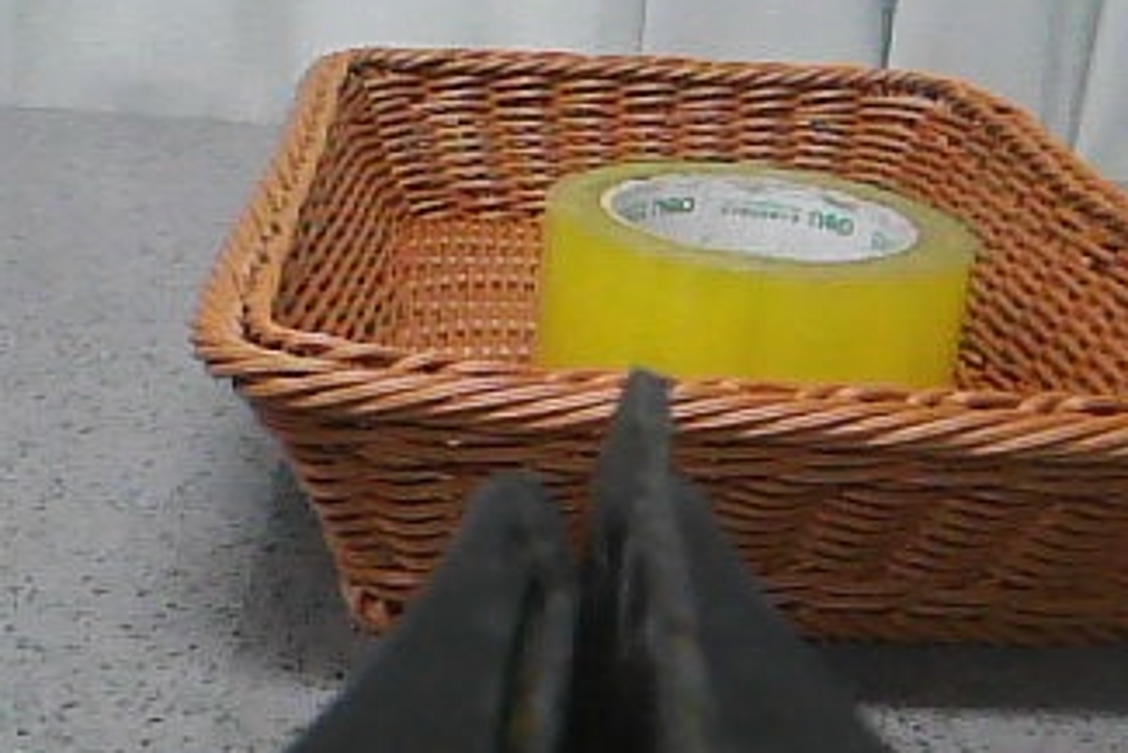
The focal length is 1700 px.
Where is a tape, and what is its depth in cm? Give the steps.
Position in the image: (688, 272)
Opposite edges: (543, 262), (966, 281)
Span in pixels = √((966 - 543)² + (281 - 262)²) = 423 px
True span ≈ 10.3 cm
Distance = focal length · true span / span in pixels = 1700 · 10.3 / 423 = 41.4 cm
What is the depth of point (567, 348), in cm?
41.7
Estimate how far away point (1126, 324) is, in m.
0.44
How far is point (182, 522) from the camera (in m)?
0.38
